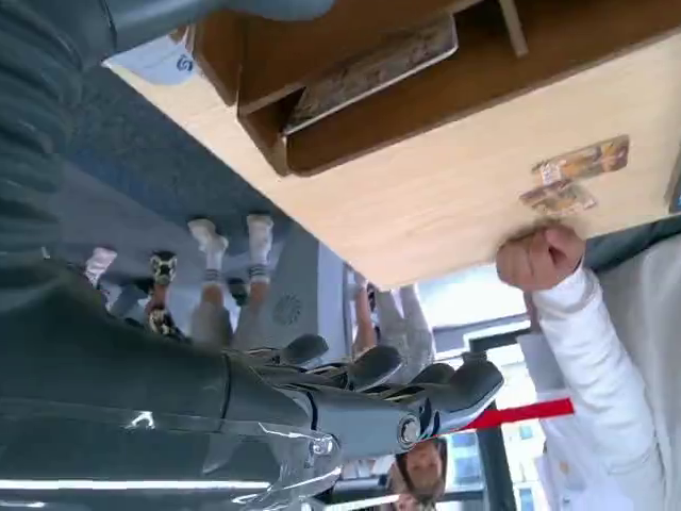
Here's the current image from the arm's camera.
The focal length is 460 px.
camera range to pixel (119, 237) - 202.2 cm
pixel (564, 339) / pixel (495, 158) distance - 39.1 cm
depth of pixel (268, 66) - 18.1 cm
